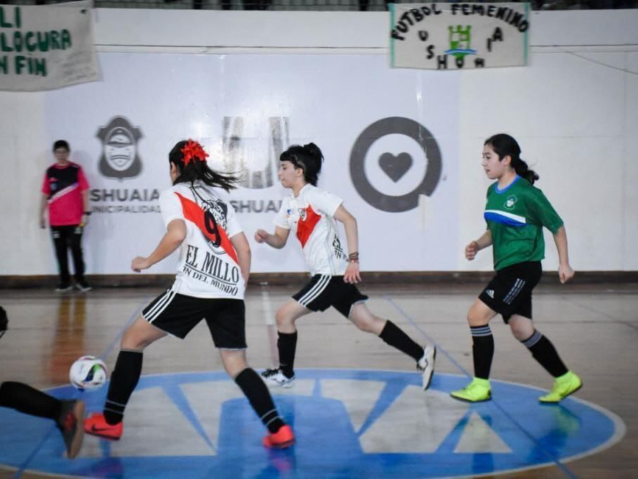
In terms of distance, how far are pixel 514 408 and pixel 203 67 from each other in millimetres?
8785

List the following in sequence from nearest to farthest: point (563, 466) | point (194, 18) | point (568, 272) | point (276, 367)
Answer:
point (563, 466), point (568, 272), point (276, 367), point (194, 18)

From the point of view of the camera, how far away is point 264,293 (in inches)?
501

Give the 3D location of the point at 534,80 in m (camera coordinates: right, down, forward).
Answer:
(3.40, -2.51, 13.53)

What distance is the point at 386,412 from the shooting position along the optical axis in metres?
5.93

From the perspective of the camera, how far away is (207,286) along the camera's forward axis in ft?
16.2

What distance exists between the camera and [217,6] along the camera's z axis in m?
13.7

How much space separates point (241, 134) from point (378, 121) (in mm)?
2163

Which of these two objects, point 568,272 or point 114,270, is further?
point 114,270

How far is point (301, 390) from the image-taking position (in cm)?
661

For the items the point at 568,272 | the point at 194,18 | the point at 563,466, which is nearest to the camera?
the point at 563,466

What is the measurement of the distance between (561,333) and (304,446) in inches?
194

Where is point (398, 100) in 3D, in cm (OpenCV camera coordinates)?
(125, -218, 1348)

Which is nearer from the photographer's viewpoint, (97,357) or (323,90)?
(97,357)

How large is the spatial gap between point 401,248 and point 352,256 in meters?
7.37

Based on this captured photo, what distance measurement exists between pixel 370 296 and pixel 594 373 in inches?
209

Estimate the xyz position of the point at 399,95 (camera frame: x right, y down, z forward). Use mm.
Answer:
(1258, -2256, 13482)

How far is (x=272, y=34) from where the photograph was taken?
1336 centimetres

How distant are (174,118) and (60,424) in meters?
9.19

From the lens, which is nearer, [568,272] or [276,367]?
[568,272]

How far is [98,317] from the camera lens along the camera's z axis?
33.9ft

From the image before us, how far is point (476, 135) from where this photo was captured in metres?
13.5

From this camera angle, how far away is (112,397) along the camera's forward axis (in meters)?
5.06
